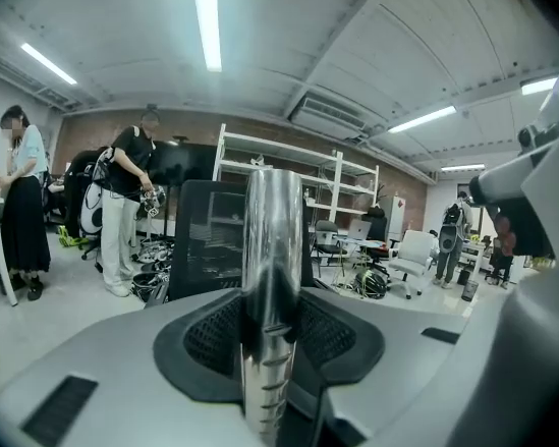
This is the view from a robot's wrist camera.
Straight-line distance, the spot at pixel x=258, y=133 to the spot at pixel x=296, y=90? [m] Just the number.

1.11

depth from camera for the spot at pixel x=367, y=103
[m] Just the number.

2.17

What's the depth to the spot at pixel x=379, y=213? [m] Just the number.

2.84

